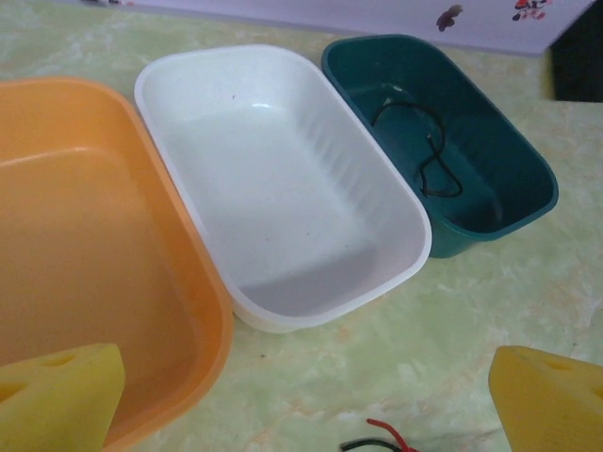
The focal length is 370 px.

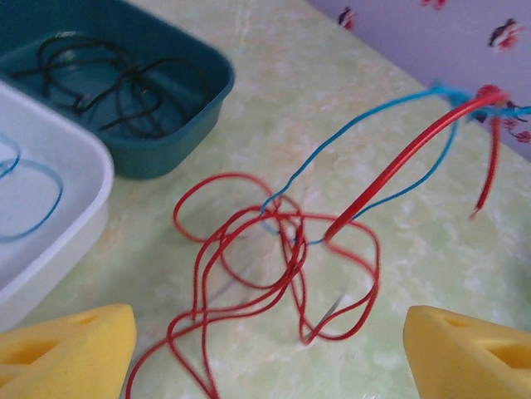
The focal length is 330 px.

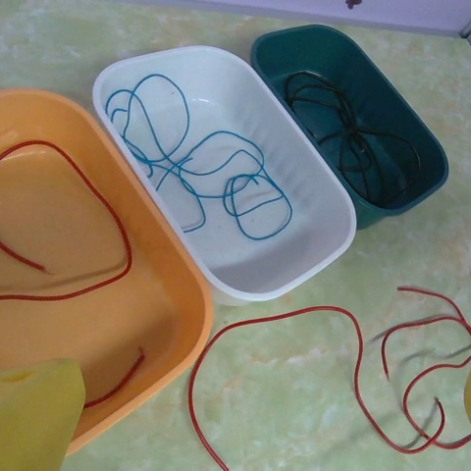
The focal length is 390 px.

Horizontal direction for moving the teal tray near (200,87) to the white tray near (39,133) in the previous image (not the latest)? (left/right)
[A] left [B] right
A
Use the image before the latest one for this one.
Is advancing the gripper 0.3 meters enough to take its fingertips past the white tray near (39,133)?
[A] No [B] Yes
B
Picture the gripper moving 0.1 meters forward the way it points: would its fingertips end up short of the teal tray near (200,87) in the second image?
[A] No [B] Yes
B
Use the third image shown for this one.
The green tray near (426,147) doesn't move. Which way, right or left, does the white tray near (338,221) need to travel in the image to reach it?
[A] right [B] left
A
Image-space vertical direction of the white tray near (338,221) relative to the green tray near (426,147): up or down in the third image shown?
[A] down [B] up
A
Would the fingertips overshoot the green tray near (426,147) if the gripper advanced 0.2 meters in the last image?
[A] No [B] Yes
A
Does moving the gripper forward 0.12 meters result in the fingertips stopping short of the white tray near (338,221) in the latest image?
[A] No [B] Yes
B
